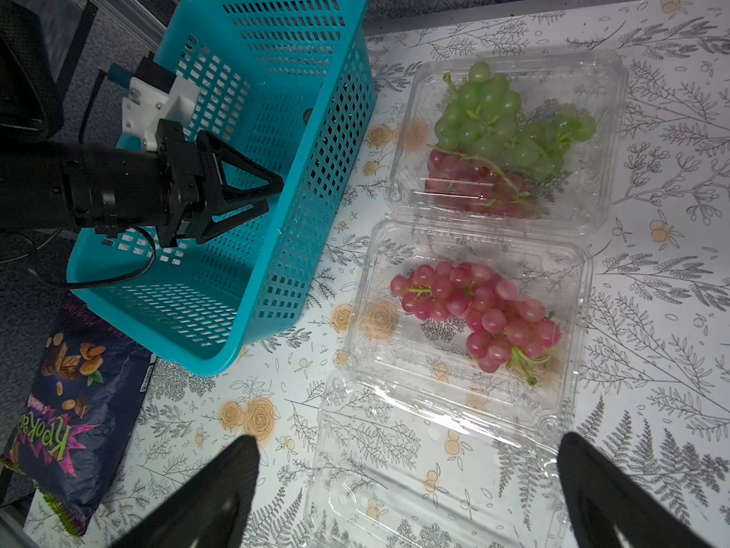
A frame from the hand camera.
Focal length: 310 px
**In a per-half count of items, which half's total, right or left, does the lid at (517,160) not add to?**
Left.

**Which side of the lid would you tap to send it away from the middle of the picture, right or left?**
Left.

